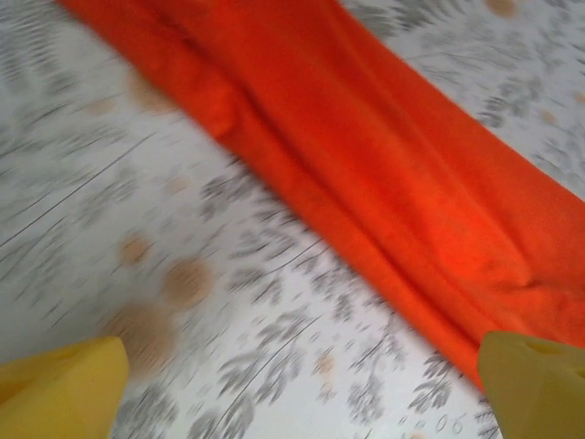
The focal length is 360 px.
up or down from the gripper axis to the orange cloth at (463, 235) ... down
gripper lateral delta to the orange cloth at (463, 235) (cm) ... right by 11.9
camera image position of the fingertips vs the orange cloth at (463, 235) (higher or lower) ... lower
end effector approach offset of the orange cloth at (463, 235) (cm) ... 15.6
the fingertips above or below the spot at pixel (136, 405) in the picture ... above
